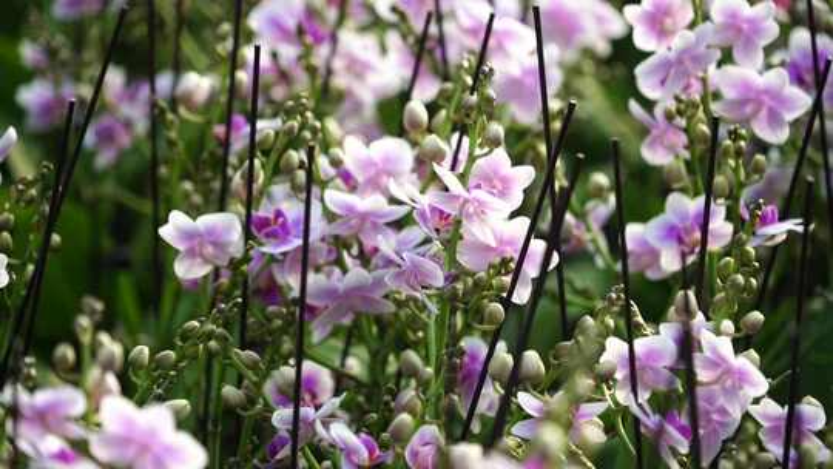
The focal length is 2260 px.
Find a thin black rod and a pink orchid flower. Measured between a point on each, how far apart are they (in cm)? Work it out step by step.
Thin black rod: at (43, 250), depth ≈ 113.6 cm
Pink orchid flower: at (761, 101), depth ≈ 131.5 cm
Gap in the image plane ≈ 39.7 cm
Depth gap = 131.5 − 113.6 = 17.9 cm
Distance = √(gap in the image plane² + depth gap²) = √(39.7² + 17.9²) = 43.5 cm
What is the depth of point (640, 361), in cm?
114.1
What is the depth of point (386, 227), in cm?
125.6
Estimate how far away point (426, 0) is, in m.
1.491
